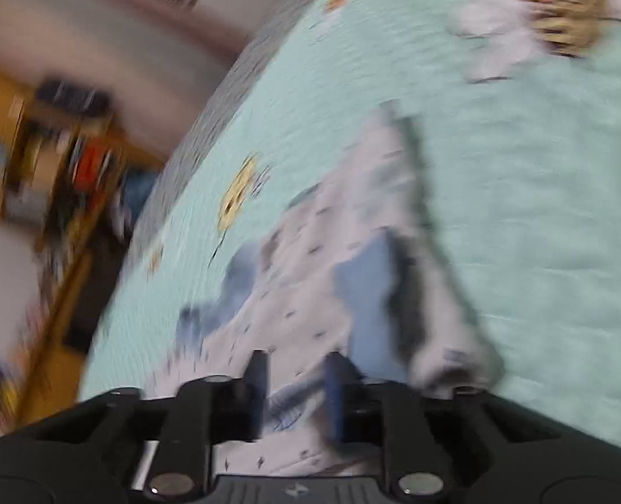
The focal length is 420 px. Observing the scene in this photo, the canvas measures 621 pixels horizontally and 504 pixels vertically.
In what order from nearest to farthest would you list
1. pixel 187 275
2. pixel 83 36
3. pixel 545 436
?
pixel 545 436 < pixel 187 275 < pixel 83 36

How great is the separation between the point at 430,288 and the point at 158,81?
2.389 metres

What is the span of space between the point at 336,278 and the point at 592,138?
10.8cm

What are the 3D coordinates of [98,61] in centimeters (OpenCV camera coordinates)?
(-119.6, -109.1, 201.9)

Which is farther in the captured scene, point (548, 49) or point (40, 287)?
point (40, 287)

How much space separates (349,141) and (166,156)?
2.297m

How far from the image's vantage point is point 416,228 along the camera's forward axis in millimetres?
161

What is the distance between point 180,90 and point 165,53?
0.771 ft

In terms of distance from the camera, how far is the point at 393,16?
303mm

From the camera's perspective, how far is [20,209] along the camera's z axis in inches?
88.06

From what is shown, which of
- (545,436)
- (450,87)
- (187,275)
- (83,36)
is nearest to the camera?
(545,436)

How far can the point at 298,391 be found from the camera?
153 millimetres

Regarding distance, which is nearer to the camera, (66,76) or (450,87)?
(450,87)

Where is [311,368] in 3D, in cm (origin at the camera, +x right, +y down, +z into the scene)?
(0.1, 4.3, 15.3)

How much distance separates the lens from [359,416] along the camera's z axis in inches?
3.37

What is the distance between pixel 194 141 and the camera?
4.006 ft

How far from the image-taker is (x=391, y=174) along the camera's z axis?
0.184m

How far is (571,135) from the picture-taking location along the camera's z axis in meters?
0.118

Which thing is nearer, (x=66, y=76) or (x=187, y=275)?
(x=187, y=275)

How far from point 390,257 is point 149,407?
0.096m

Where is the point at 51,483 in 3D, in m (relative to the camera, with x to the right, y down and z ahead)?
(-0.039, 0.035, 0.048)

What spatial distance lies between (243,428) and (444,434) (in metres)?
0.045

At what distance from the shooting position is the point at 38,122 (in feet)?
6.721
